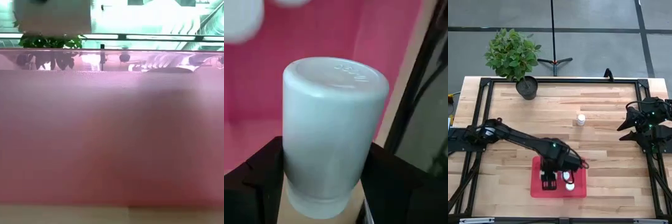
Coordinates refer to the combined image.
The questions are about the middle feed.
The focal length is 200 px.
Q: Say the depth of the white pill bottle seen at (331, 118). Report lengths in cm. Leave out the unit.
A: 7.1
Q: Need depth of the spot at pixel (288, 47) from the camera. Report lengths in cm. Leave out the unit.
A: 20.2
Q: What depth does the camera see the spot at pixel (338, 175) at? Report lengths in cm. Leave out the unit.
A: 8.5
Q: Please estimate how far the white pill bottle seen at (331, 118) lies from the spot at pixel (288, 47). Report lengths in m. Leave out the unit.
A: 0.156
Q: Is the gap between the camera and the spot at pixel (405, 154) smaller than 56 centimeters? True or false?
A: True
